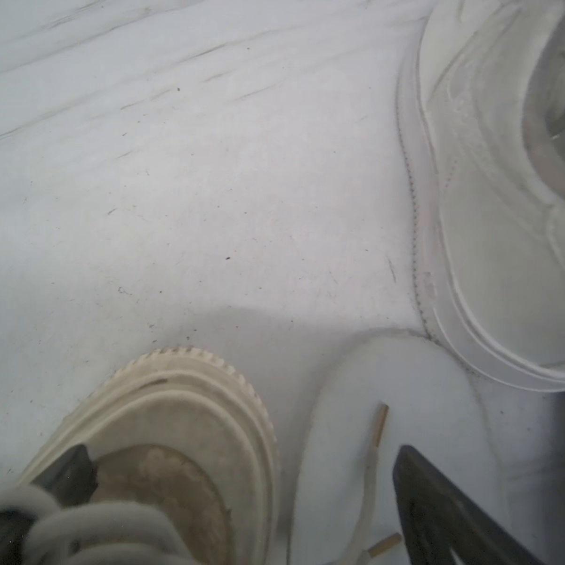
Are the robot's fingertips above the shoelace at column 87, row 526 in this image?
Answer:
Yes
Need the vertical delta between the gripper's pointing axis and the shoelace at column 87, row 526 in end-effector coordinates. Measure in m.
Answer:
Down by 0.004 m
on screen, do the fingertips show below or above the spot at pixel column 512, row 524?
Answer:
Above
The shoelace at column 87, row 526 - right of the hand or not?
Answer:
No
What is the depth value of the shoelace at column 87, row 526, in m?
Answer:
0.084 m
